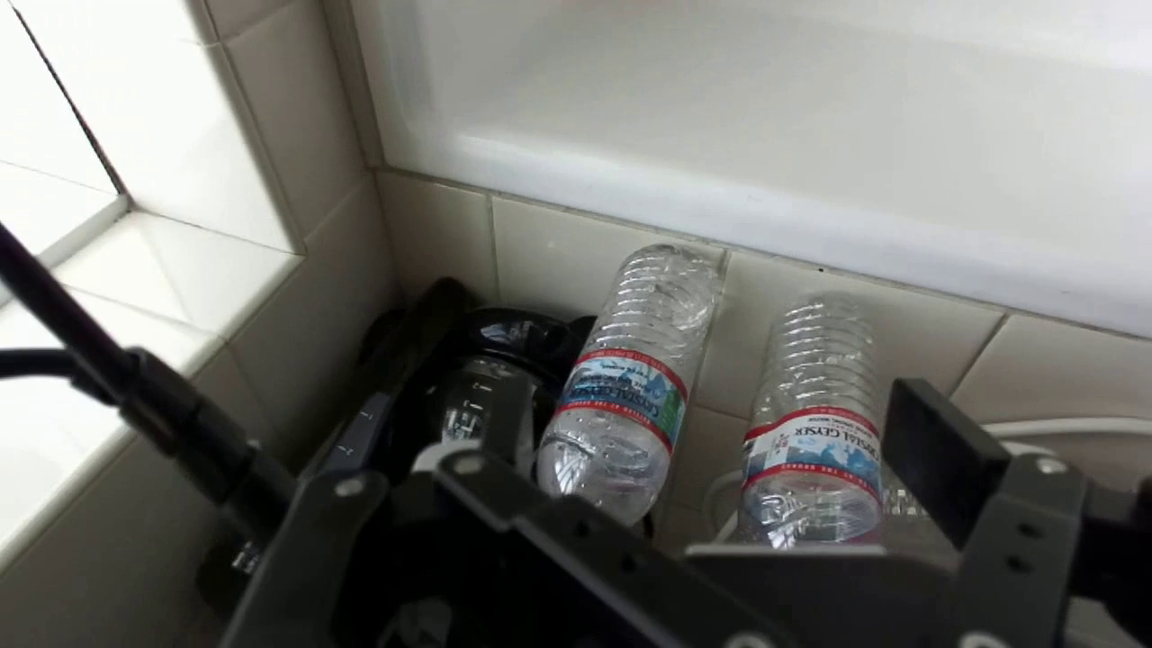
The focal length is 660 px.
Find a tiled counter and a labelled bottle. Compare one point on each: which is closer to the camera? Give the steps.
Tiled counter: pixel (559, 233), depth ≈ 42.3 cm
Labelled bottle: pixel (621, 387), depth ≈ 32.1 cm
Compare the depths: 32.1 < 42.3
Closer: labelled bottle
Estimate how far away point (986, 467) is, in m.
0.12
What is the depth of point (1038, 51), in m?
0.47
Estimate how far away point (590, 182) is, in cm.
38.9
